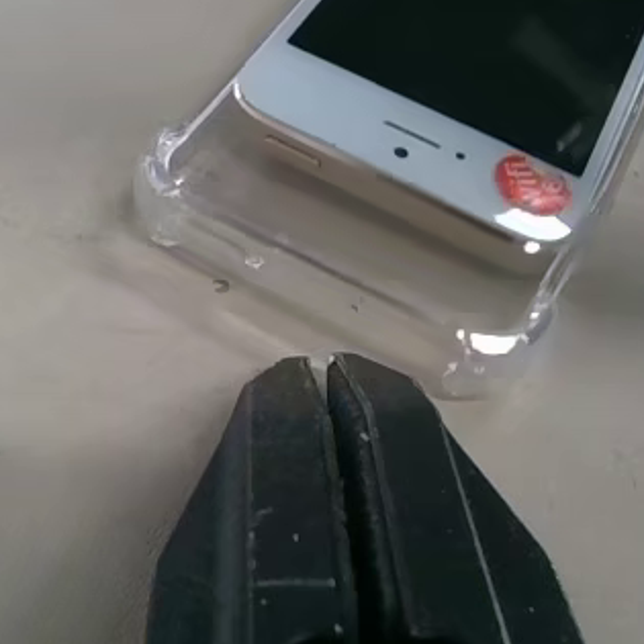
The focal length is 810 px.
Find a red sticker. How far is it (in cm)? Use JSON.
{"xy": [534, 187], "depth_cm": 11.2}
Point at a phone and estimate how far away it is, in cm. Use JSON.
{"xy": [465, 64], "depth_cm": 12.5}
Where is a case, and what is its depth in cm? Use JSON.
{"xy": [393, 293], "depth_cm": 11.1}
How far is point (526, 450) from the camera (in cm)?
10.0
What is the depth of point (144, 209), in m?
0.116
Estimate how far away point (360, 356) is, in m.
0.104
